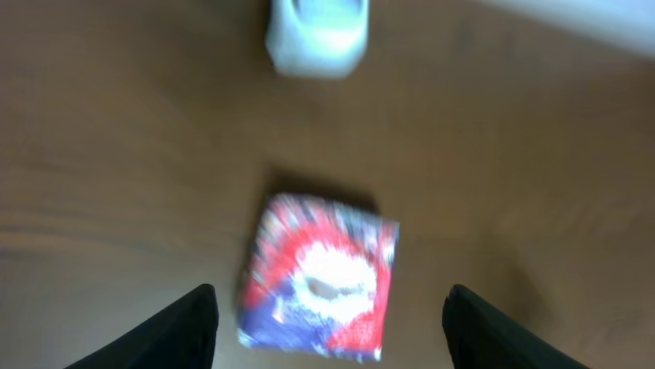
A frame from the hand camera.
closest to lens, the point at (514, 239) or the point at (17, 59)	the point at (17, 59)
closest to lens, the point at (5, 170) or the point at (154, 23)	the point at (5, 170)
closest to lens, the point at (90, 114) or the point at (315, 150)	the point at (90, 114)
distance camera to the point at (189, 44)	30.2 cm
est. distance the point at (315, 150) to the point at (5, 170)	24.9 cm
